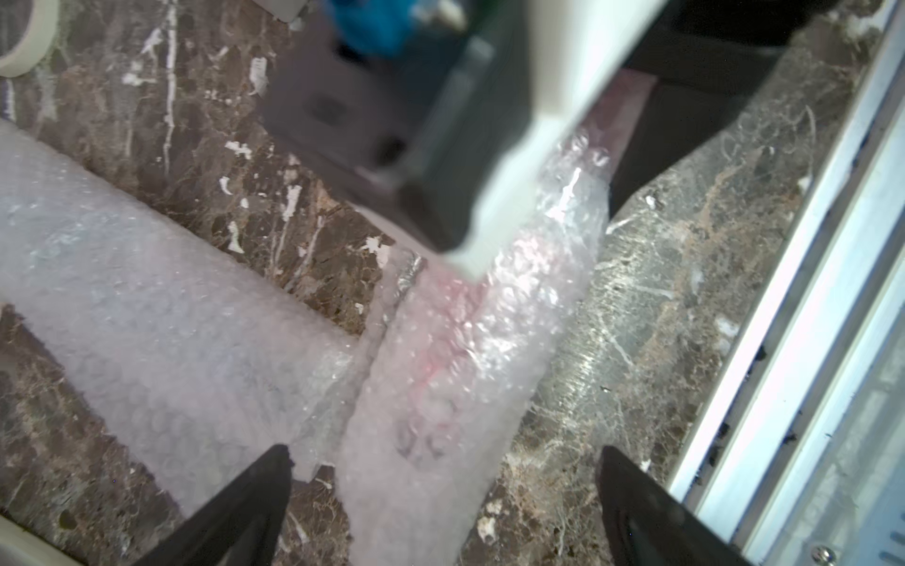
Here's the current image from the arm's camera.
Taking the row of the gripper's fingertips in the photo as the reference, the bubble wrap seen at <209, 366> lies above it.
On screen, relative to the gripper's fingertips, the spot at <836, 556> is lower.
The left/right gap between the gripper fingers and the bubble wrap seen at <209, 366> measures 11.8 cm to the left.
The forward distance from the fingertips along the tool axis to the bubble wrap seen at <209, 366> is 6.3 cm.
